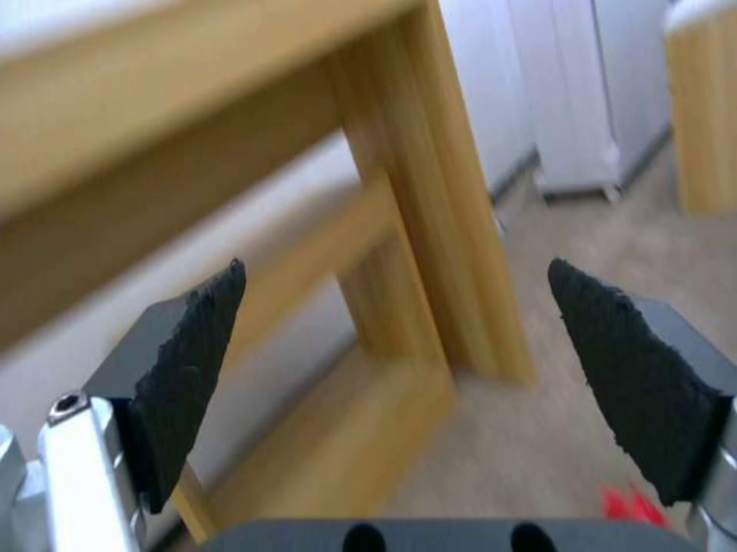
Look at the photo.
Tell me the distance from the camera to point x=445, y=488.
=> The image puts point x=445, y=488 at a depth of 0.706 m.
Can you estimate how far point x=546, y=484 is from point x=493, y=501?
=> Straight-line distance, point x=493, y=501 to point x=546, y=484: 0.092 m.
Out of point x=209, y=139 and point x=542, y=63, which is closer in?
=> From the camera's viewpoint, the closer of point x=209, y=139 and point x=542, y=63 is point x=209, y=139.
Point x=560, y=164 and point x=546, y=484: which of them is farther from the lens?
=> Comparing how far point x=560, y=164 and point x=546, y=484 are from the camera, the farther is point x=560, y=164.
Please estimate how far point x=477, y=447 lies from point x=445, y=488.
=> The segment joining point x=477, y=447 and point x=445, y=488 has a length of 0.092 m.
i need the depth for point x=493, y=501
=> From the viewpoint of this photo, point x=493, y=501 is 0.649 m away.
